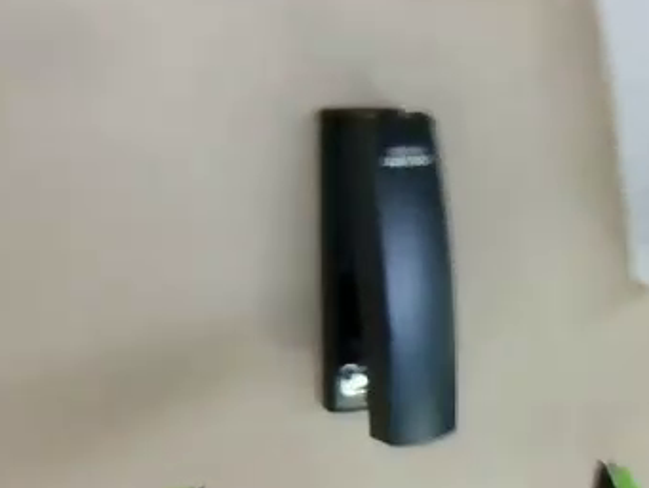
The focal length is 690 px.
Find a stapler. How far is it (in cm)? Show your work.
Location: (387, 275)
Edge pixels: (384, 109), (390, 444)
Size in the image = √((390 − 384)² + (444 − 109)²) = 335 px
True size ≈ 11.5 cm
Depth = focal length × true size ÷ size in the image = 690 × 11.5 ÷ 335 = 23.7 cm
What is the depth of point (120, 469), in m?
0.252
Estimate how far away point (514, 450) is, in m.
0.342
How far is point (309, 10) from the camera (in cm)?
23.1
